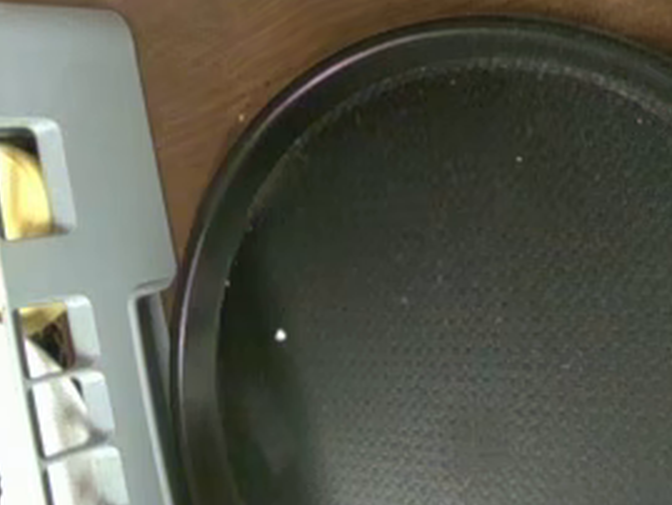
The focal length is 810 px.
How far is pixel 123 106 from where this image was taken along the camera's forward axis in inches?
18.68

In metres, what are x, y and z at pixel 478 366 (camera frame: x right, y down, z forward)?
(0.062, 0.049, 0.352)

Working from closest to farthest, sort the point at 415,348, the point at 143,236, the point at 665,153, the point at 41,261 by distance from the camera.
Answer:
the point at 665,153 < the point at 415,348 < the point at 41,261 < the point at 143,236

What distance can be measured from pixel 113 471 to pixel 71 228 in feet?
0.421

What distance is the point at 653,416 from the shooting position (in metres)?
0.304

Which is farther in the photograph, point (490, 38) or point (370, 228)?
point (370, 228)

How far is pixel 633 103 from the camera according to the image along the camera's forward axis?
0.293m

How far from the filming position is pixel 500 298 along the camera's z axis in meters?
0.341

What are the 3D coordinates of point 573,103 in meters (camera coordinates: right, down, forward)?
(0.093, -0.058, 0.309)

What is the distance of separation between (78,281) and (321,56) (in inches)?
6.83

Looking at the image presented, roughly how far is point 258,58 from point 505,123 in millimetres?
153

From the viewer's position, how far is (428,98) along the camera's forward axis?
352 millimetres

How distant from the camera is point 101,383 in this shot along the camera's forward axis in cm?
43.5

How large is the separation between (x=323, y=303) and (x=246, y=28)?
15.1 centimetres

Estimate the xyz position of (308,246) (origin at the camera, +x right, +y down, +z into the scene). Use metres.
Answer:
(-0.013, -0.004, 0.408)

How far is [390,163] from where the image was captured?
14.54 inches

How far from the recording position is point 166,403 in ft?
1.505

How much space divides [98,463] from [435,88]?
259mm

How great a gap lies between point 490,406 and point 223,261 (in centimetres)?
16.8

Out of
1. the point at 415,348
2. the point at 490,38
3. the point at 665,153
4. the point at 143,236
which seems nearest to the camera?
the point at 665,153

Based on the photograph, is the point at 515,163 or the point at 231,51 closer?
the point at 515,163

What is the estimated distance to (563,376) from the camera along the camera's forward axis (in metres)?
0.326

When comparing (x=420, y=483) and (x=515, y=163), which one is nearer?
(x=515, y=163)
